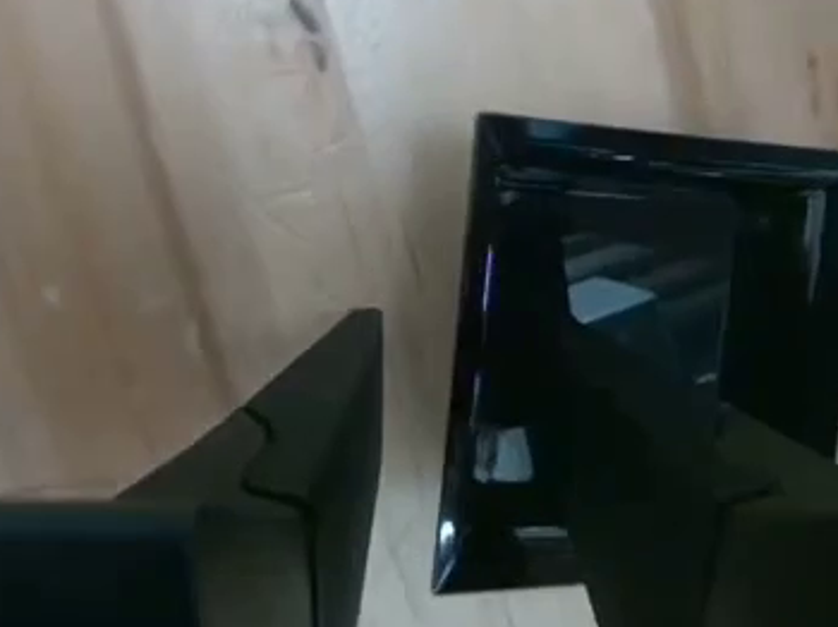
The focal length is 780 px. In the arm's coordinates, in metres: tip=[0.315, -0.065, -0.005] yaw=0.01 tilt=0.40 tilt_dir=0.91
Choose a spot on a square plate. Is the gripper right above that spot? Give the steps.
Square plate: pixel (659, 338)
Where the gripper would land: (461, 342)
Offset right in the picture ≈ 0.025 m
Offset up in the picture ≈ 0.001 m
Picture right, in the arm's axes = (cos(yaw), sin(yaw)) = (cos(0.01), sin(0.01)) = (1.000, 0.010)
Picture up, in the arm's axes = (-sin(yaw), cos(yaw)) = (-0.010, 1.000)
Move = offset right * picture right + offset up * picture up = 0.025 * (1.000, 0.010) + 0.001 * (-0.010, 1.000) = (0.025, 0.001) m
New position = tip + move = (0.315, -0.065) + (0.025, 0.001) = (0.340, -0.064) m
Distance to move = sqrt(0.025^2 + 0.001^2) = 0.025 m
Lined up (within 0.02 m)? 0.025 >= 0.02, so no
